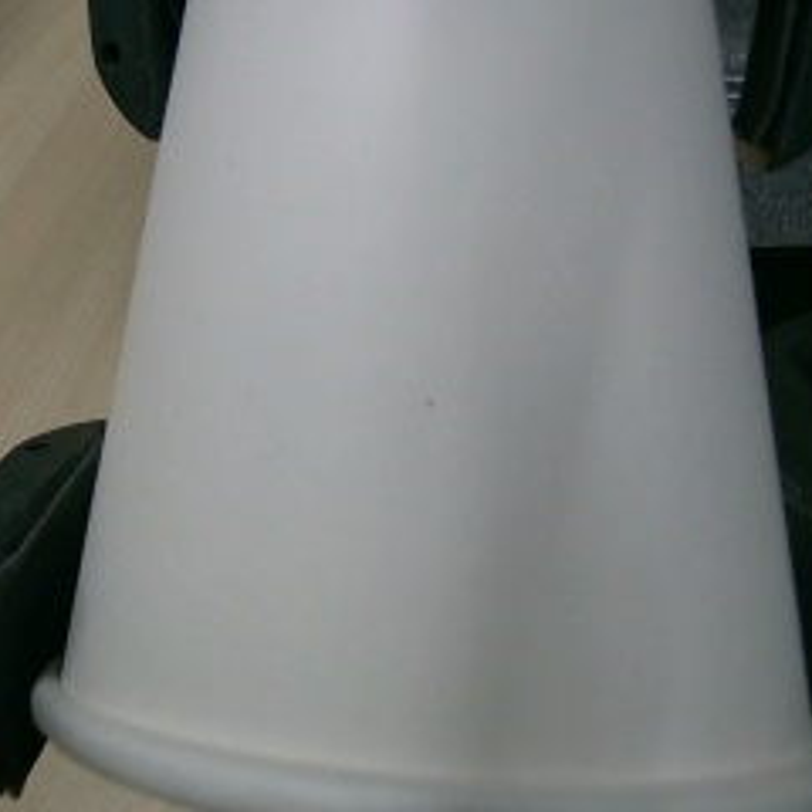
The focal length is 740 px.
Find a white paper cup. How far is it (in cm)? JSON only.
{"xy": [438, 597], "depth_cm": 5.2}
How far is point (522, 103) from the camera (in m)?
0.060
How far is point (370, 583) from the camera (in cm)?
5.3
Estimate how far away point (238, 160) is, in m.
0.066
